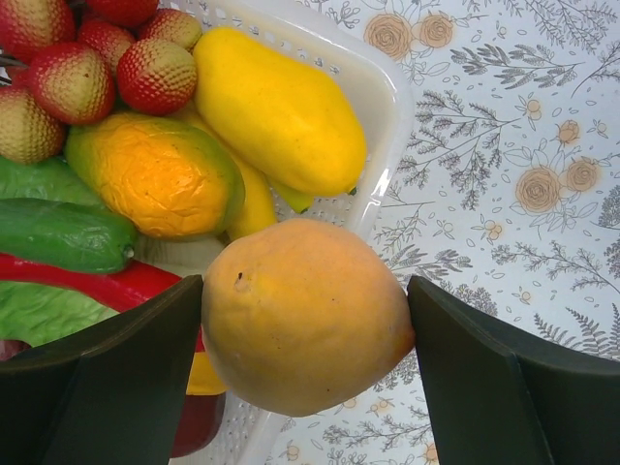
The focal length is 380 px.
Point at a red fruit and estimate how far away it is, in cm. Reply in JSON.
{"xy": [72, 82], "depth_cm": 16.7}
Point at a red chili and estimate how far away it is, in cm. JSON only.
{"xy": [121, 291], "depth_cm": 18.6}
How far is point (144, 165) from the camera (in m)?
0.178
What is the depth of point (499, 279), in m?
0.332
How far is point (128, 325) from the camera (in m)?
0.093
